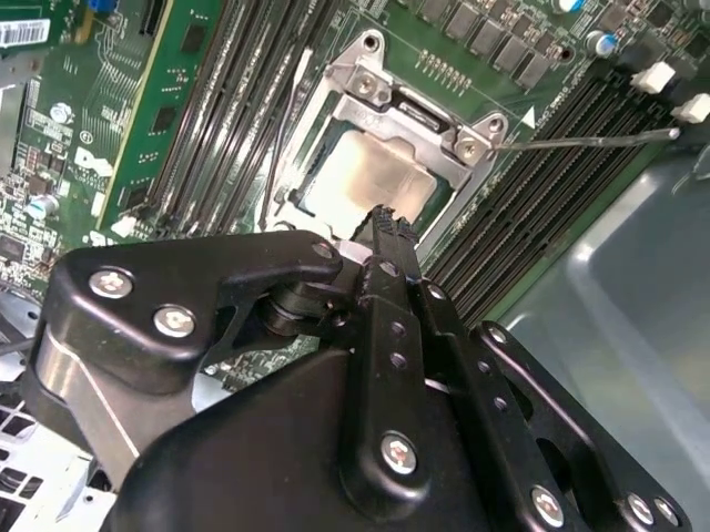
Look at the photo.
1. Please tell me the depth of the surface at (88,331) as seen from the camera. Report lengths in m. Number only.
0.064
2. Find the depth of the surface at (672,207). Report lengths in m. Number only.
0.162
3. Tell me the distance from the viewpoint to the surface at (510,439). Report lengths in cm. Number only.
7.6
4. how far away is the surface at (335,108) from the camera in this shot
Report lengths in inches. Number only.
6.5
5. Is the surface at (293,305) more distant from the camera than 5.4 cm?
yep
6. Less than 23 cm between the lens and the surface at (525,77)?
yep
